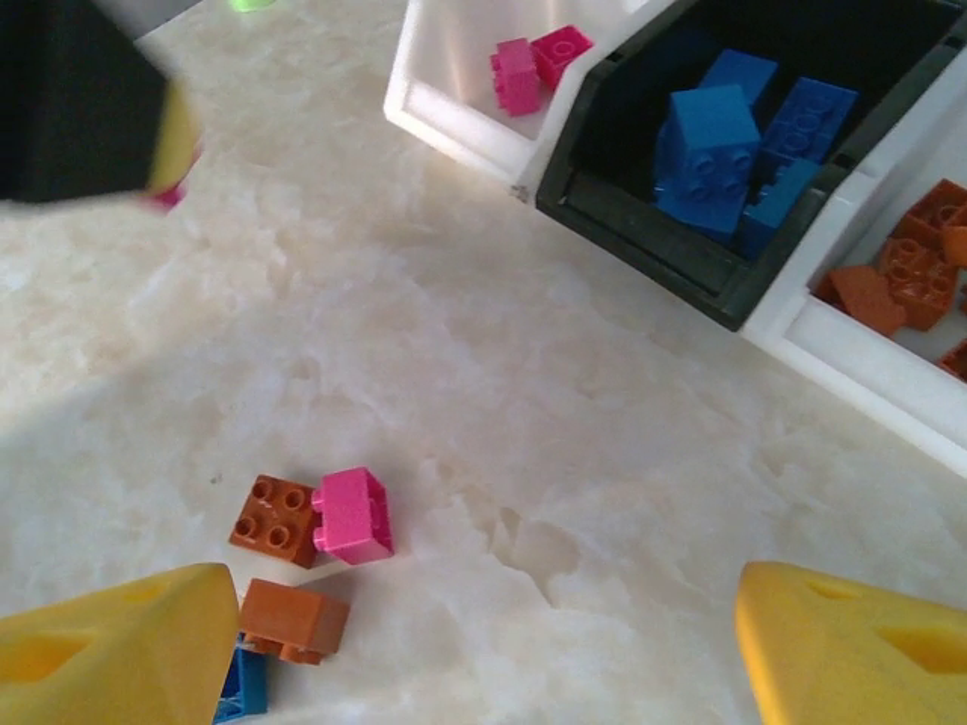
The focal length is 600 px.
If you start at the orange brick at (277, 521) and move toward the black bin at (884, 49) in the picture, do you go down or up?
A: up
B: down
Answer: A
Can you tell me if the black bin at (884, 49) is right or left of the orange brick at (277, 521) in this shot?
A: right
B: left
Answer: A
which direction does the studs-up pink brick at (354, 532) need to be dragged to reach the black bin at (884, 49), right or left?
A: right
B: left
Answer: A
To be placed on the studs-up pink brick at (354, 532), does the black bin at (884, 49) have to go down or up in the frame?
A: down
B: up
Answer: A
